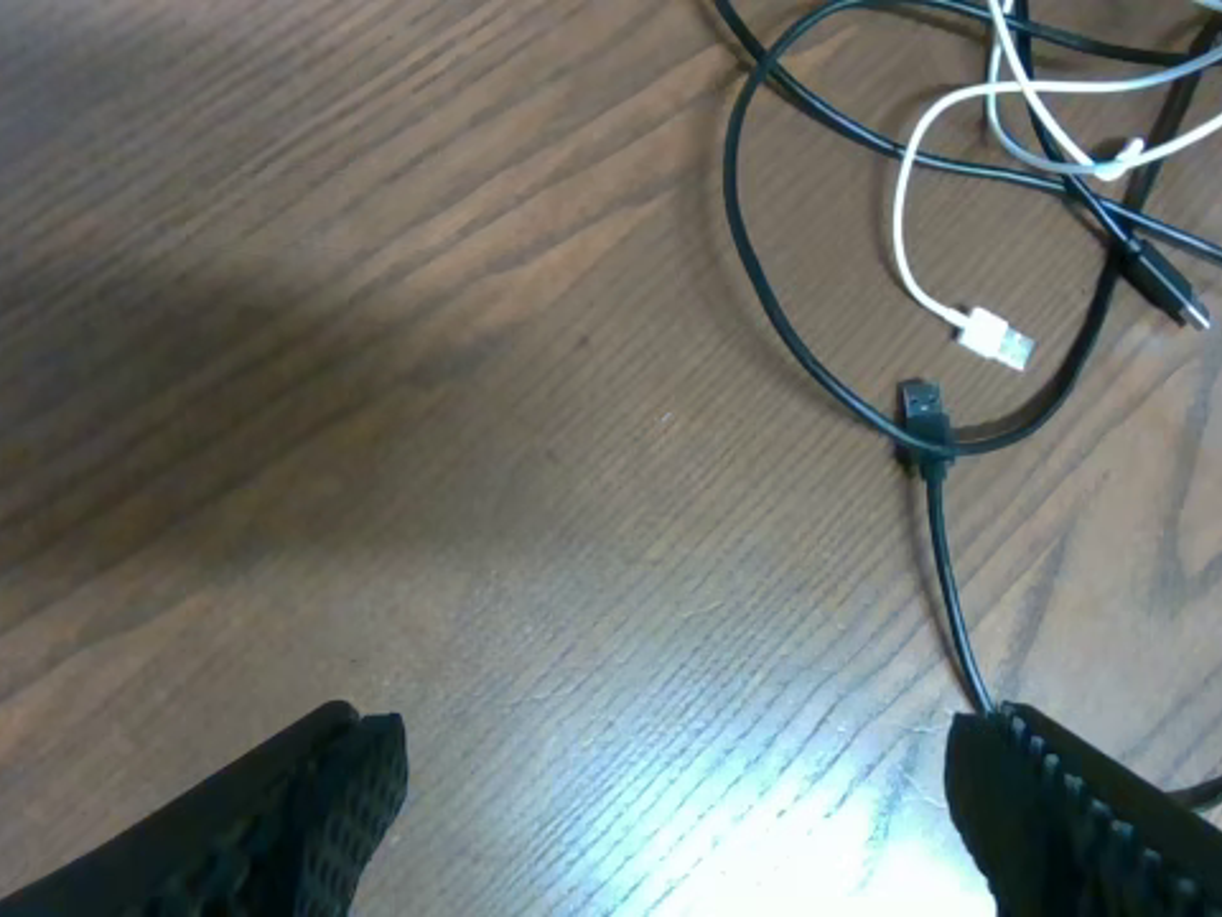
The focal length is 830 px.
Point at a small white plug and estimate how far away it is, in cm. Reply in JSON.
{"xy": [989, 334], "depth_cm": 29.7}
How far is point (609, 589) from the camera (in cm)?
25.3
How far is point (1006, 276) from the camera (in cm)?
30.3
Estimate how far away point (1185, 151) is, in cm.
33.2
